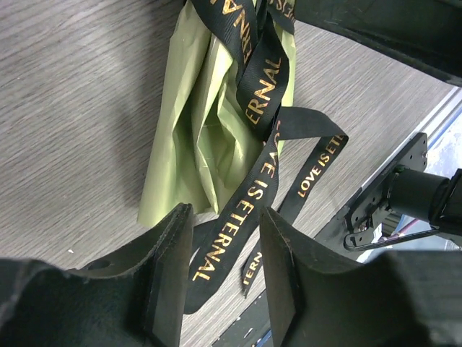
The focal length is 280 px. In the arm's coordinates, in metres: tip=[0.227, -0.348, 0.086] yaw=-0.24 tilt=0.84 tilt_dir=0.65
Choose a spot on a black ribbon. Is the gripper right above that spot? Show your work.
Black ribbon: pixel (250, 40)
Where the gripper would land: (191, 191)
Error right in the picture ≈ 0.019 m
Error up in the picture ≈ 0.085 m
Picture right, in the arm's axes = (cos(yaw), sin(yaw)) = (cos(-0.24), sin(-0.24)) = (0.971, -0.238)
Picture up, in the arm's axes = (-sin(yaw), cos(yaw)) = (0.238, 0.971)
Move = error right · picture right + error up · picture up = 0.019 · (0.971, -0.238) + 0.085 · (0.238, 0.971) = (0.039, 0.078) m
Target = tip + move = (0.227, -0.348) + (0.039, 0.078) = (0.266, -0.270) m
Length of the move = √(0.039² + 0.078²) = 0.087 m
Lined up (within 0.02 m)? 0.087 ≥ 0.02, so no
